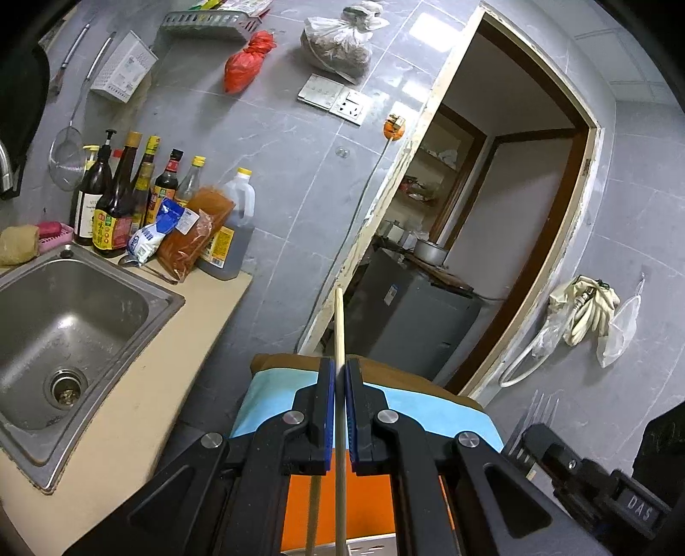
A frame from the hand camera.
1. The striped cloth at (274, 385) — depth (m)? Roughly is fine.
roughly 0.36m
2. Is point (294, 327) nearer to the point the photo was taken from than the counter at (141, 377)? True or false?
false
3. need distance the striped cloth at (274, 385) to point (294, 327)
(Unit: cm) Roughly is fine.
roughly 38cm
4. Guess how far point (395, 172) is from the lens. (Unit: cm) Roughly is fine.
roughly 60cm
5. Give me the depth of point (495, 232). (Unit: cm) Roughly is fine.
roughly 135cm
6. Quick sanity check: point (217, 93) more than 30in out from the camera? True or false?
false
